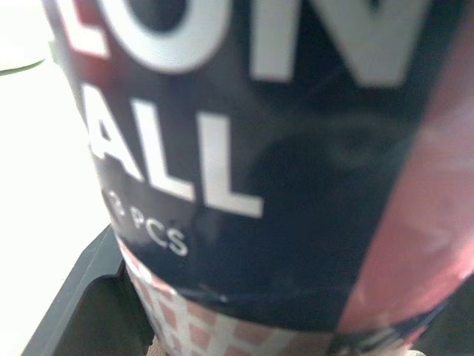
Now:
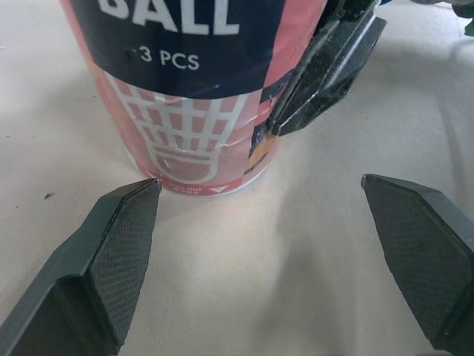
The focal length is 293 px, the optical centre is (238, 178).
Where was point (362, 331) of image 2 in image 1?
out of view
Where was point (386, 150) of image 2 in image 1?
out of view
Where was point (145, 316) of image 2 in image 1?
out of view
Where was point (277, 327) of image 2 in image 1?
out of view
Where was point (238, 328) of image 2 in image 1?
out of view
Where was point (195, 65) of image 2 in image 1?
moved
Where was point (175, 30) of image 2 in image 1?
moved
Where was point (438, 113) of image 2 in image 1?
out of view
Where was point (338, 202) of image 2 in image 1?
out of view
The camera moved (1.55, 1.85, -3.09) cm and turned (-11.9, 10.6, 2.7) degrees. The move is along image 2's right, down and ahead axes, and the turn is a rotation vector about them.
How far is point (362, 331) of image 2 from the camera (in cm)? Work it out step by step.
Match in image 1: out of view, so can't triangulate
Depth: about 9.2 cm
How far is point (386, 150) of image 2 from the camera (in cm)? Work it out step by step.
Match in image 1: out of view, so can't triangulate
Depth: about 14.9 cm
